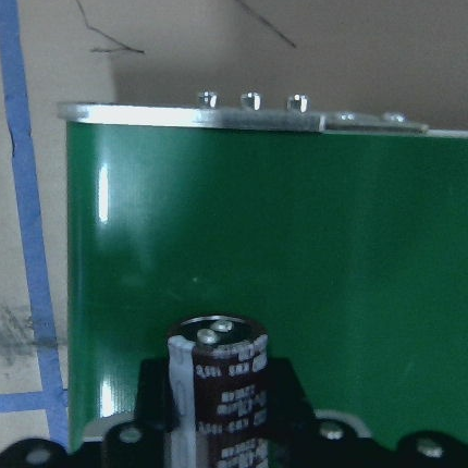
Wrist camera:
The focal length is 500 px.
wrist-cam vertical offset from the gripper axis to the capacitor - 1.3 cm up
the capacitor depth (from camera) - 13.7 cm
